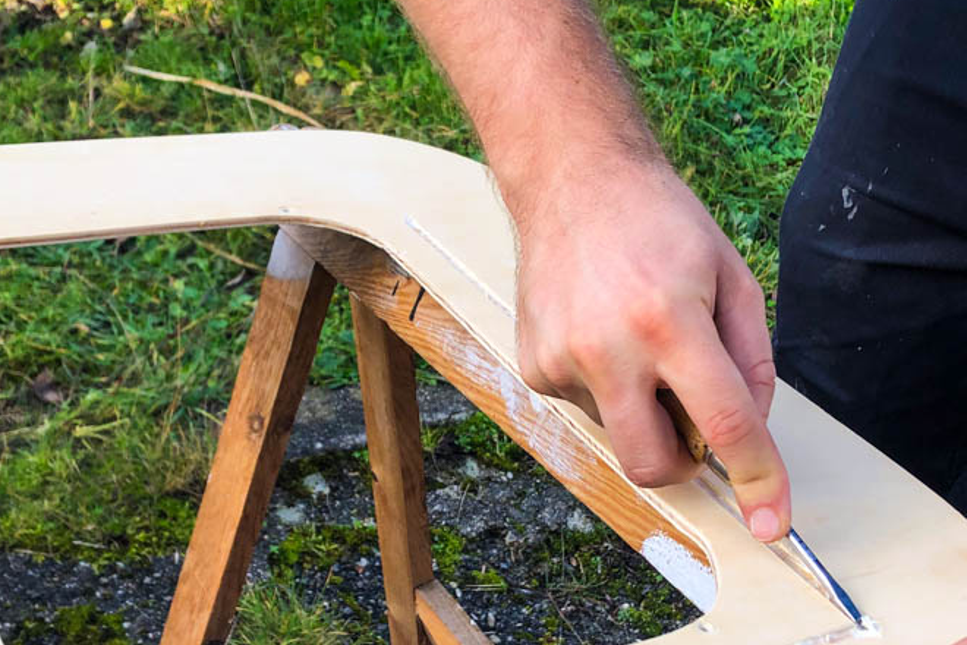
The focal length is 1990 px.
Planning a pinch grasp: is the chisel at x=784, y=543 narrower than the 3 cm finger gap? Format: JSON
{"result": true}
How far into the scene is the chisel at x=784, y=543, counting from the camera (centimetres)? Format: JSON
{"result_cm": 86.0}
